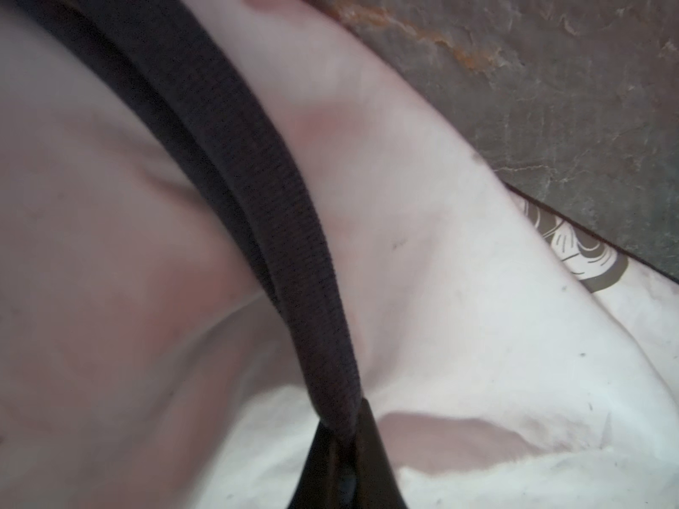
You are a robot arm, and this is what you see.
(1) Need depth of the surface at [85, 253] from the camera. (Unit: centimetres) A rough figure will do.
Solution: 8
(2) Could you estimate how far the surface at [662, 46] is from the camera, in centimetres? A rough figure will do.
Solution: 17
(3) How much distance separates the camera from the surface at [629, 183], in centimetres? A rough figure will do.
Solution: 17
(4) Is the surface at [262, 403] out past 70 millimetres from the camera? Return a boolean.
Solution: true
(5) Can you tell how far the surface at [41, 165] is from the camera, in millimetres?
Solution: 76
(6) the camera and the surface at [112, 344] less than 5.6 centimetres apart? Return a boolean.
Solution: false
